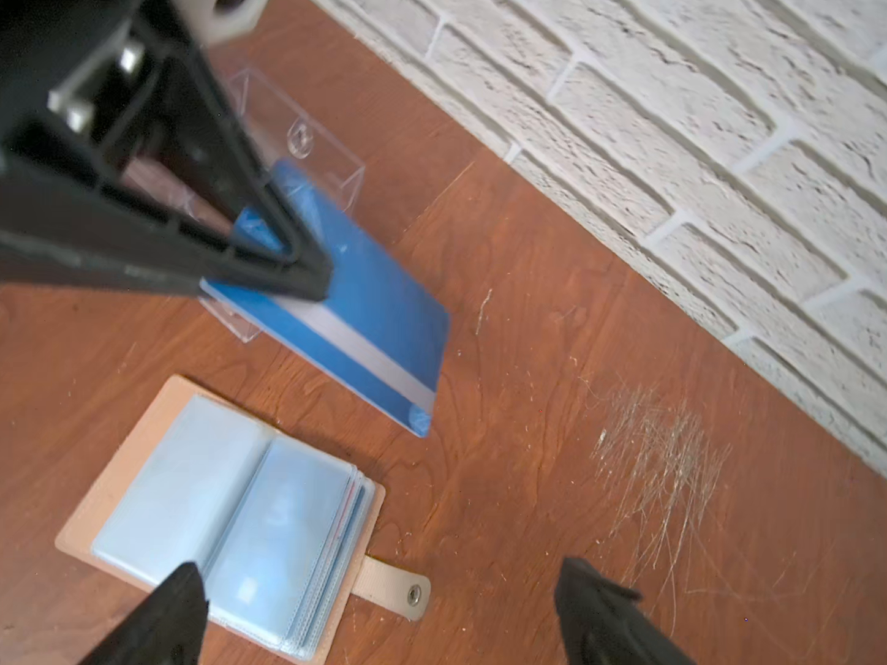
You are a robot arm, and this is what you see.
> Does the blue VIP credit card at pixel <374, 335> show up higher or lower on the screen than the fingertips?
Higher.
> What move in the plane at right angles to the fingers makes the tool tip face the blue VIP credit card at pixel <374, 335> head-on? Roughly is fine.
0.00 m to the left, 0.03 m up.
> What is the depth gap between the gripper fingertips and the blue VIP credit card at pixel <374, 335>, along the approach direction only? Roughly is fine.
0.07 m.
